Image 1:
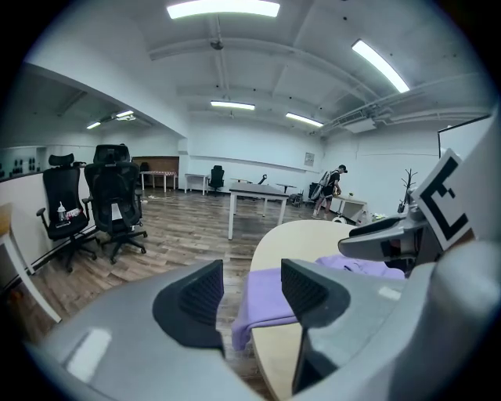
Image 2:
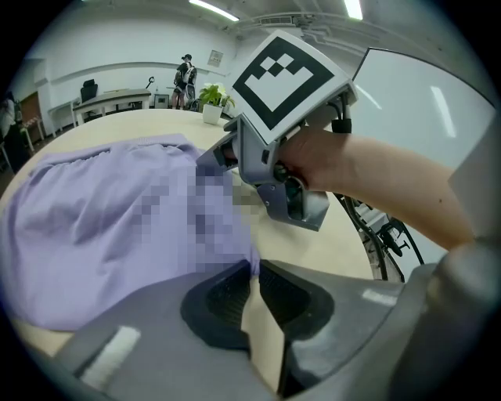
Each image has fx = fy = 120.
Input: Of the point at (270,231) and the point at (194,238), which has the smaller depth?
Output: The point at (194,238)
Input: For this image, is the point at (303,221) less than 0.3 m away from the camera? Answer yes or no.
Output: Yes
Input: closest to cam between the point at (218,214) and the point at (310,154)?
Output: The point at (310,154)
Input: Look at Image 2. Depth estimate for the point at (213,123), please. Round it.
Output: 0.4 m
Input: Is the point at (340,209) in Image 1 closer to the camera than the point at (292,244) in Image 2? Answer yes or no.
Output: No
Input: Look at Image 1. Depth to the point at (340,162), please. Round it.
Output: 3.6 m
